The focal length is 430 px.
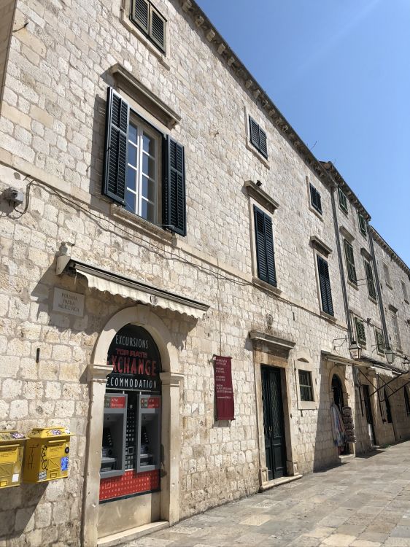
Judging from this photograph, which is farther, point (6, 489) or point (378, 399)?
point (378, 399)

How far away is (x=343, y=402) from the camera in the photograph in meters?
12.6

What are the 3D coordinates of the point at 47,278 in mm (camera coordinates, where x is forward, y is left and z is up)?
(4676, 1715, -59)

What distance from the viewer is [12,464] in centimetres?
377

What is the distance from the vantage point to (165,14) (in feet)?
26.2

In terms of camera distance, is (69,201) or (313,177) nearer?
(69,201)

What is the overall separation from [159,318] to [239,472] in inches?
125

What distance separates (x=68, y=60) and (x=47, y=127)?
1180 mm

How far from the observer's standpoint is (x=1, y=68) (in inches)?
191

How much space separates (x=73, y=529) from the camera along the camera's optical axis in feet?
14.4

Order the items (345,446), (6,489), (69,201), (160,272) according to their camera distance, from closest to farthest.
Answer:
(6,489)
(69,201)
(160,272)
(345,446)

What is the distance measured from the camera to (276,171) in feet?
37.7

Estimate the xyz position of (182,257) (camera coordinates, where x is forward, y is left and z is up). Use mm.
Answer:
(6945, 371, 265)

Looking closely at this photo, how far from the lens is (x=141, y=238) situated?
6.14 m

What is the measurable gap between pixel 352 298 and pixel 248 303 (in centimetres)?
803

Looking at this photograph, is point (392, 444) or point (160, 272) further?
point (392, 444)

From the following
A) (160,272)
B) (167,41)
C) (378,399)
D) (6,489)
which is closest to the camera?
(6,489)

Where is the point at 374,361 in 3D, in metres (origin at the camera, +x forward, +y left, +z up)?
(14.61, -5.75, -2.98)

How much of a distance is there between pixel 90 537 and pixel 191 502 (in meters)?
1.92

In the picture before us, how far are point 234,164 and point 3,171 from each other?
5724 millimetres

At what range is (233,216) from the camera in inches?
346

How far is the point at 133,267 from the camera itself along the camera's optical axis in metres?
5.93

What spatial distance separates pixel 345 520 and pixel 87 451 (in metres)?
3.41
